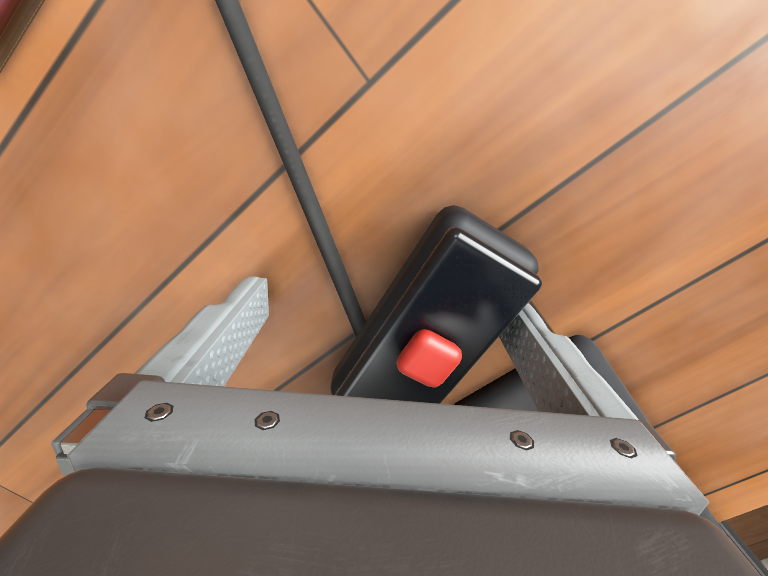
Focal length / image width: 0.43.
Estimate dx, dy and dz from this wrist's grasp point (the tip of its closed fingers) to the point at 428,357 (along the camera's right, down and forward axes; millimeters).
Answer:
(16, 18, -29)

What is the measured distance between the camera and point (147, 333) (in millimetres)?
181

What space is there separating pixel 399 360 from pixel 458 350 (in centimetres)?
2.4

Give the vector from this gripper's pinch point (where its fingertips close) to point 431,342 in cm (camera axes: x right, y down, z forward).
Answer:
(1.7, 1.2, -3.0)

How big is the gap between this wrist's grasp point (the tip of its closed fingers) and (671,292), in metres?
0.137

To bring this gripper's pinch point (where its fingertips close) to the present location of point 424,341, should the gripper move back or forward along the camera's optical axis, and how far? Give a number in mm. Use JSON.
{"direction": "back", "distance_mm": 31}

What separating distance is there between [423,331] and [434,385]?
0.024 metres

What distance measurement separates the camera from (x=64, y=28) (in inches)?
4.94

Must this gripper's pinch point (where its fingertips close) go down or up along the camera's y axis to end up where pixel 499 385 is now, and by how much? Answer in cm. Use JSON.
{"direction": "down", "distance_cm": 4.3}

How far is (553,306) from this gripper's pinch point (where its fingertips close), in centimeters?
8.3

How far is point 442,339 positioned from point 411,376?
0.78 inches

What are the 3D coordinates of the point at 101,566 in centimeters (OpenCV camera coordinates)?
(-3.5, 3.5, 4.3)

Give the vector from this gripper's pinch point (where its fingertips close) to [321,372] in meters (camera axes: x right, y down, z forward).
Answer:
(-0.036, 0.037, 0.026)

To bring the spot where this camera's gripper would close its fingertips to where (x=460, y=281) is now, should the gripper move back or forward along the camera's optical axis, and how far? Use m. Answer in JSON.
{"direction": "back", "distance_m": 0.033}

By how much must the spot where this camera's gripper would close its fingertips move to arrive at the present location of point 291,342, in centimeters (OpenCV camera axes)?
(-5.0, 1.9, 1.8)

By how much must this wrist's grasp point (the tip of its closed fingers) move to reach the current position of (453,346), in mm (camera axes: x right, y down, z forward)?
(26, 14, -27)

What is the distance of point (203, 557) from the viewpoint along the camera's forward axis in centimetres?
4.5

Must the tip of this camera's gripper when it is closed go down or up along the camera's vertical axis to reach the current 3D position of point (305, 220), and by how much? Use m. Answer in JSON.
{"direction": "up", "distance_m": 0.039}

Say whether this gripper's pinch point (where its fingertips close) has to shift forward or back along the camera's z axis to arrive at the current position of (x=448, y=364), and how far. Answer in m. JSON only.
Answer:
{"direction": "back", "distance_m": 0.027}

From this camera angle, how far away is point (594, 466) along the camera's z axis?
6.5cm
